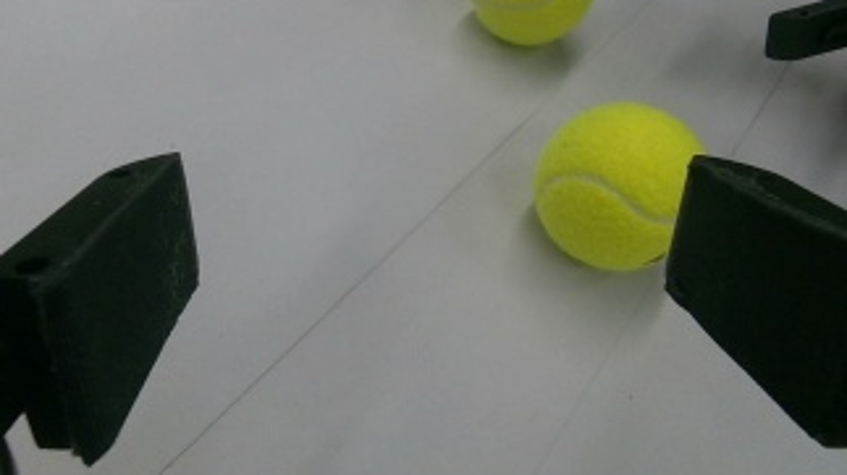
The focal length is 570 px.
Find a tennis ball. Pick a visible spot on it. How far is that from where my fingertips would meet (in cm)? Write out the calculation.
Where the fingertips would meet: at (420, 209), depth ≈ 10.8 cm
Tennis ball: at (617, 153), depth ≈ 20.1 cm
Forward = object depth − fingertip depth = 20.1 − 10.8 = 9.3 cm
Right of the fingertips ≈ 7.4 cm
Down from the fingertips ≈ -2.4 cm
Distance = √(forward² + right² + down²) = √(9.3² + 7.4² + (-2.4)²) = 12.1 cm
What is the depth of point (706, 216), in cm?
8.9
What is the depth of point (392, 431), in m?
0.194
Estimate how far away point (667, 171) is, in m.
0.198
